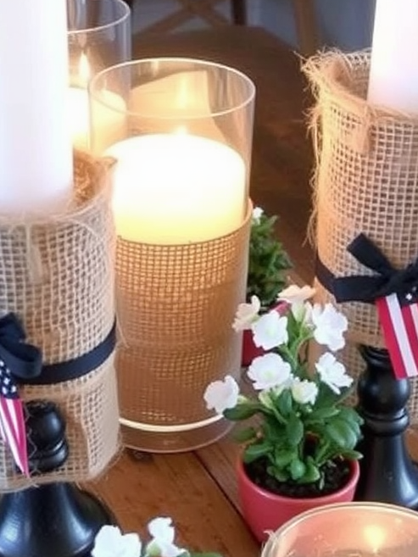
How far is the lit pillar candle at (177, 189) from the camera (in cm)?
73.1
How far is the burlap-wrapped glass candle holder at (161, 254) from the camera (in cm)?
73.4
